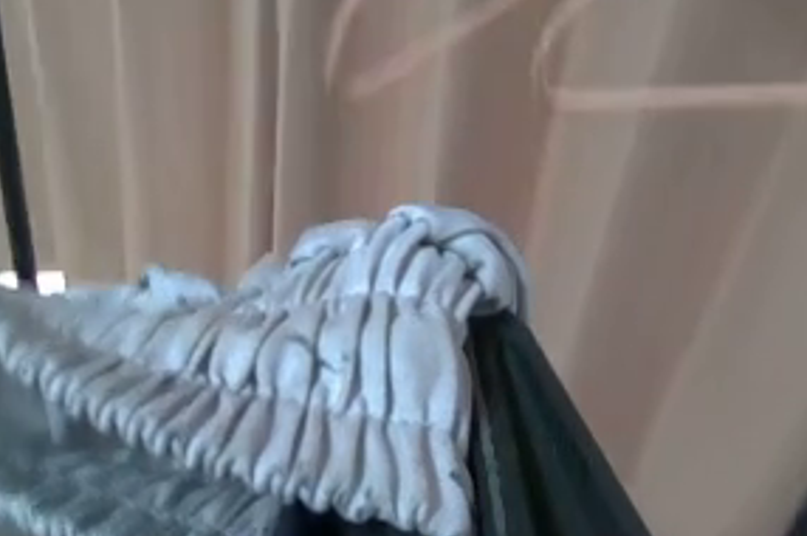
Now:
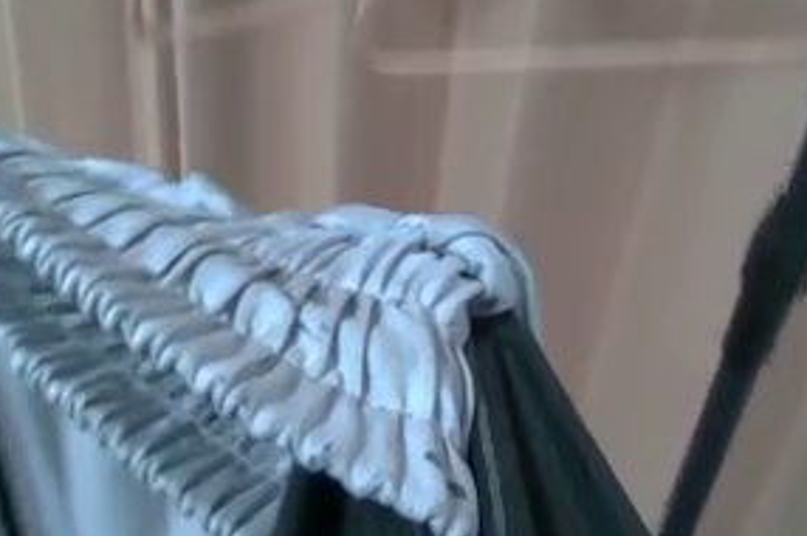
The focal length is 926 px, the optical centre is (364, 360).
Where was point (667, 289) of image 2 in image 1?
[785, 279]
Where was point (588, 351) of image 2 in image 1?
[691, 333]
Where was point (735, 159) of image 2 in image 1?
out of view
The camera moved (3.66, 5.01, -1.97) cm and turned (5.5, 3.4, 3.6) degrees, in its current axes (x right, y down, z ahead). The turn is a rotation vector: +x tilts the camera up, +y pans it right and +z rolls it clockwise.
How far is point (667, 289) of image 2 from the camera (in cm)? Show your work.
In image 1: (785, 279)
Lens distortion: small
Corrected for the turn = (785, 279) rotated by (-5.5, -3.4, -3.6) degrees = (716, 345)
Parallax in y = 345 − 289 = 56 px
Pixels from centre = 345 − 360 = -15 px
Depth = (focal length × move down − pixels from centre × move ahead) ÷ parallax = (926 × 5.01 − (-15) × (-1.97)) ÷ 56 = (4639.26 − 29.55) ÷ 56 = 4609.71 ÷ 56 = 82.3 cm
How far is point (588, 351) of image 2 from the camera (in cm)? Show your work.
In image 1: (691, 333)
Lens distortion: small
Corrected for the turn = (691, 333) rotated by (-5.5, -3.4, -3.6) degrees = (631, 403)
Parallax in y = 403 − 351 = 52 px
Pixels from centre = 403 − 360 = 43 px
Depth = (focal length × move down − pixels from centre × move ahead) ÷ parallax = (926 × 5.01 − 43 × (-1.97)) ÷ 52 = (4639.26 − (-84.71)) ÷ 52 = 4723.97 ÷ 52 = 90.8 cm
